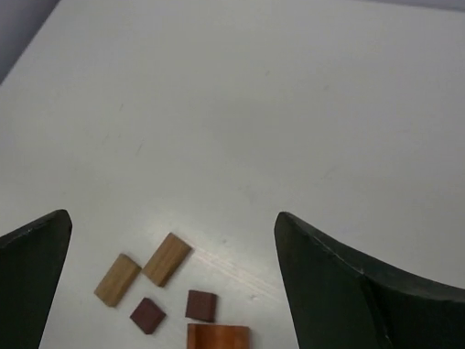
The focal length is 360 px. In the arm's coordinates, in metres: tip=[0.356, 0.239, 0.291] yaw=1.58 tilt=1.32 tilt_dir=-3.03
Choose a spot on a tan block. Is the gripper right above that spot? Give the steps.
Tan block: at (167, 259)
Spot straight below the gripper: (272, 293)
Gap right in the picture: about -0.117 m
Gap up in the picture: about 0.040 m
Picture right, in the arm's axes = (cos(yaw), sin(yaw)) = (cos(1.58), sin(1.58)) = (-0.009, 1.000)
Picture up, in the arm's axes = (-sin(yaw), cos(yaw)) = (-1.000, -0.009)
Move = gap right * picture right + gap up * picture up = -0.117 * (-0.009, 1.000) + 0.040 * (-1.000, -0.009) = (-0.039, -0.117) m
Target = tip + move = (0.356, 0.239) + (-0.039, -0.117) = (0.317, 0.122) m
Length of the move = sqrt((-0.039)^2 + (-0.117)^2) = 0.123 m
Lined up (within 0.02 m)? 0.123 >= 0.02, so no
